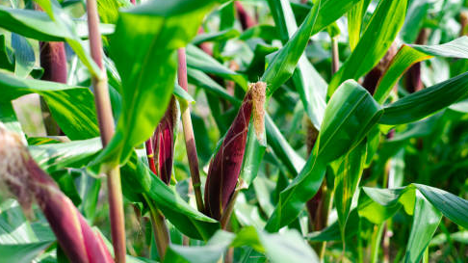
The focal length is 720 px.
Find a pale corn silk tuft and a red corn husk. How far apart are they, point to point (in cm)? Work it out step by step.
Pale corn silk tuft: pixel (7, 165), depth ≈ 84.4 cm
Red corn husk: pixel (233, 152), depth ≈ 104.8 cm
Gap across the image ≈ 26.1 cm
Depth gap = 104.8 − 84.4 = 20.4 cm
Straight-line distance = √(gap across the image² + depth gap²) = √(26.1² + 20.4²) = 33.1 cm
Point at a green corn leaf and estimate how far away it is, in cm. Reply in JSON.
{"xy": [449, 209], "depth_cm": 109.6}
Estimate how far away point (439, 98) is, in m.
1.129
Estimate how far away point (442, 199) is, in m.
1.106
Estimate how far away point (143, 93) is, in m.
0.862
